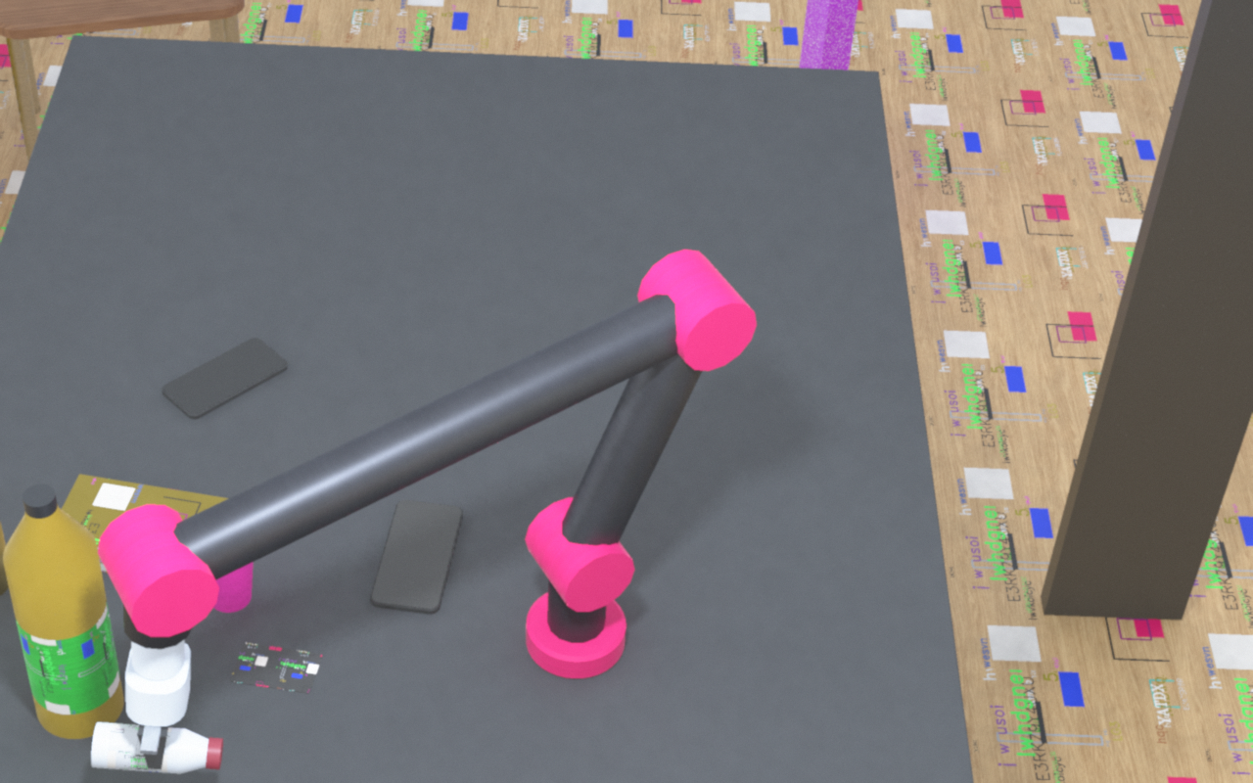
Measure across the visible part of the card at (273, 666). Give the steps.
Real size ≈ 8.6 cm
Edge pixels: (236, 661), (315, 673)
Size in pixels = √((315 − 236)² + (673 − 661)²) = 80 px
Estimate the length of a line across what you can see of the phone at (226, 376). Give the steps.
Real size ≈ 14.0 cm
Edge pixels: (175, 404), (274, 351)
Size in pixels = √((274 − 175)² + (404 − 351)²) = 112 px
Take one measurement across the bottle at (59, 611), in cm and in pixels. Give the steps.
Real size ≈ 8.6 cm
Edge pixels: (15, 619), (106, 603)
Size in pixels = √((106 − 15)² + (619 − 603)²) = 92 px
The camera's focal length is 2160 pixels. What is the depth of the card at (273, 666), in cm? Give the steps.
Depth = focal length × real size / size in pixels = 2160 × 8.6 / 80 = 232.2 cm
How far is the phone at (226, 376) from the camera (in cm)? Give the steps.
Depth = focal length × real size / size in pixels = 2160 × 14.0 / 112 = 270.0 cm
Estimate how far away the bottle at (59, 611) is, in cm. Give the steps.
Depth = focal length × real size / size in pixels = 2160 × 8.6 / 92 = 201.9 cm
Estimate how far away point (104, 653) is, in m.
2.14
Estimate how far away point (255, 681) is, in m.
2.26
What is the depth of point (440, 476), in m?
2.49
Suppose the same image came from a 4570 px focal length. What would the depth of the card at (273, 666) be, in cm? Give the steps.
Depth = focal length × real size / size in pixels = 4570 × 8.6 / 80 = 491.3 cm
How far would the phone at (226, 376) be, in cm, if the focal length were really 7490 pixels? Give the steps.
Depth = focal length × real size / size in pixels = 7490 × 14.0 / 112 = 936.2 cm
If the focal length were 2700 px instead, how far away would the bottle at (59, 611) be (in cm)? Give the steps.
Depth = focal length × real size / size in pixels = 2700 × 8.6 / 92 = 252.4 cm
